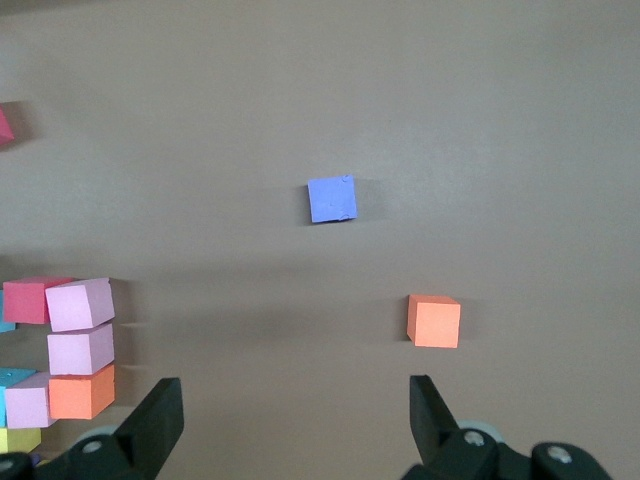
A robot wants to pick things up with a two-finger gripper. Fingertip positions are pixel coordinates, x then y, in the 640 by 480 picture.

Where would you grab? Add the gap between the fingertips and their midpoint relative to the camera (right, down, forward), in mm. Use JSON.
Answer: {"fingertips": [[401, 314], [461, 320]], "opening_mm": 89, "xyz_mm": [159, 111, 562]}

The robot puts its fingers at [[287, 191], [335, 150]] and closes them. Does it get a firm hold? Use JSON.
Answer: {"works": false, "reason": "slips"}

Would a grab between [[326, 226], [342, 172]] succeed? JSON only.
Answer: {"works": true}

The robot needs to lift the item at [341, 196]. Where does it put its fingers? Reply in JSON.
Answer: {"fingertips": [[304, 202], [361, 196]]}

